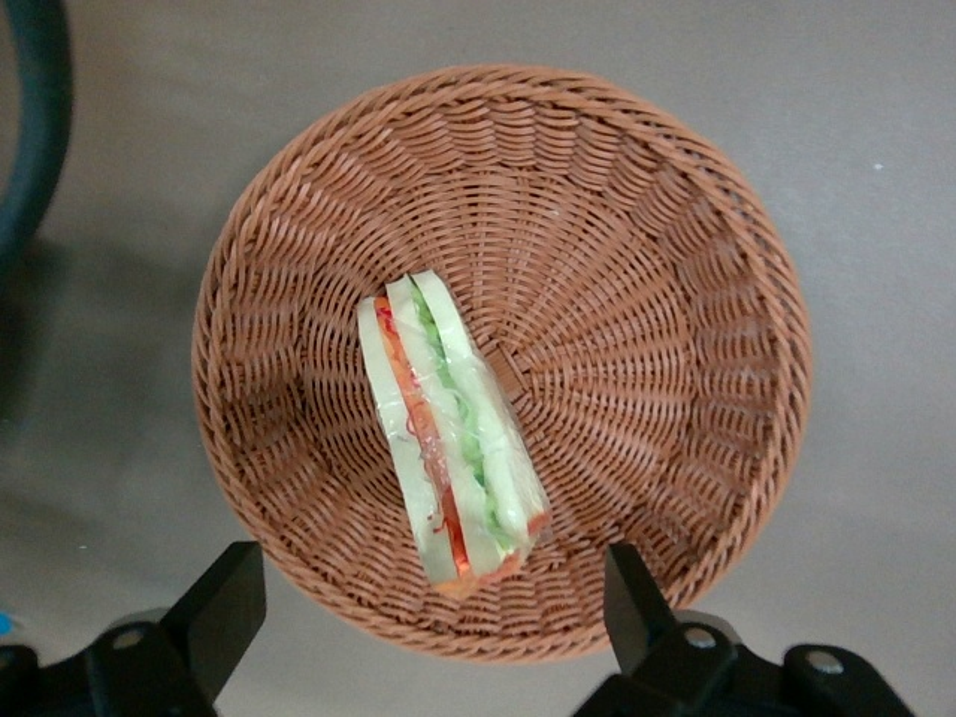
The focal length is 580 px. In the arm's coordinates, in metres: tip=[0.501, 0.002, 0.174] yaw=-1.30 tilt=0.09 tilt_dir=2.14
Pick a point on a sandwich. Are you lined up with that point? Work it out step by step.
Sandwich: pixel (450, 441)
Going straight down, the gripper lands at: (464, 464)
Error right in the picture ≈ -0.007 m
Error up in the picture ≈ 0.007 m
Picture right, in the arm's axes = (cos(yaw), sin(yaw)) = (cos(-1.30), sin(-1.30)) = (0.267, -0.964)
Picture up, in the arm's axes = (-sin(yaw), cos(yaw)) = (0.964, 0.267)
Move = error right · picture right + error up · picture up = -0.007 · (0.267, -0.964) + 0.007 · (0.964, 0.267) = (0.005, 0.009) m
New position = tip + move = (0.501, 0.002) + (0.005, 0.009) = (0.506, 0.011) m
Length of the move = √(0.005² + 0.009²) = 0.010 m
Lined up (within 0.02 m)? 0.010 < 0.02, so yes
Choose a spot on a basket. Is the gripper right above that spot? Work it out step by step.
Basket: pixel (674, 269)
Going straight down, the gripper lands at: (464, 464)
Error right in the picture ≈ 0.099 m
Error up in the picture ≈ 0.074 m
Picture right, in the arm's axes = (cos(yaw), sin(yaw)) = (cos(-1.30), sin(-1.30)) = (0.267, -0.964)
Picture up, in the arm's axes = (-sin(yaw), cos(yaw)) = (0.964, 0.267)
Move = error right · picture right + error up · picture up = 0.099 · (0.267, -0.964) + 0.074 · (0.964, 0.267) = (0.098, -0.076) m
New position = tip + move = (0.501, 0.002) + (0.098, -0.076) = (0.599, -0.074) m
Length of the move = √(0.098² + (-0.076)²) = 0.124 m
Lined up (within 0.02 m)? 0.124 ≥ 0.02, so no
